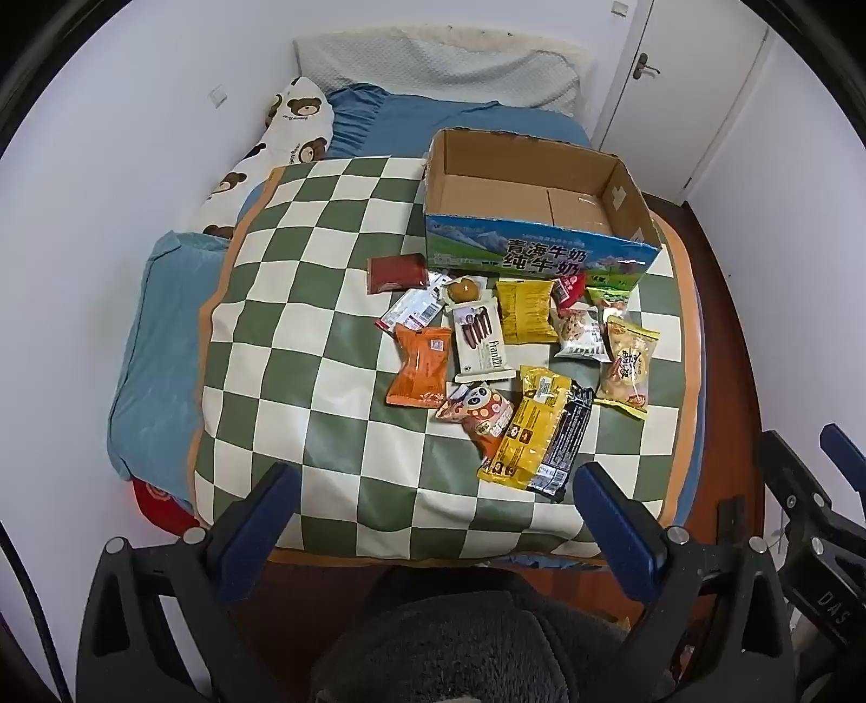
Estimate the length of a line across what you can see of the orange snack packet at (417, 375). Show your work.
True size: about 8.8 cm
Edge pixels: (414, 406), (422, 328)
Size in pixels = sqrt((422 - 414)^2 + (406 - 328)^2) = 78 px
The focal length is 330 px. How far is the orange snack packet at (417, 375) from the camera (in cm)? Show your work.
Depth = focal length * true size / size in pixels = 330 * 8.8 / 78 = 37.2 cm
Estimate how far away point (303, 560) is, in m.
0.361
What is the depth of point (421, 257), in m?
0.403
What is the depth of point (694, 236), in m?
1.625
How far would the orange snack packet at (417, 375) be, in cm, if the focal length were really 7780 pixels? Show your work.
Depth = focal length * true size / size in pixels = 7780 * 8.8 / 78 = 877.7 cm
